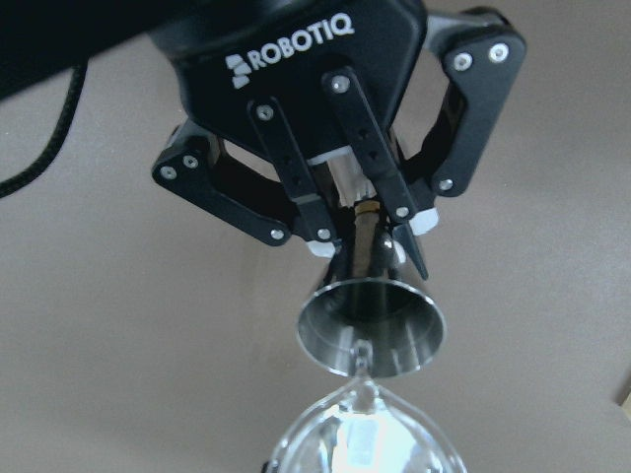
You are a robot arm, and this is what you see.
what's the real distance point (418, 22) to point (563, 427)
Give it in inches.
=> 16.3in
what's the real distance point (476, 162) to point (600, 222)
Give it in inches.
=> 9.4in
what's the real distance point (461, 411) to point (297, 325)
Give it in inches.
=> 13.0in
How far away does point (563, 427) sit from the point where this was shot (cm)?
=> 40.9cm
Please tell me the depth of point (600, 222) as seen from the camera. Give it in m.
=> 0.333m
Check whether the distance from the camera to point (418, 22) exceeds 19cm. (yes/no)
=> no
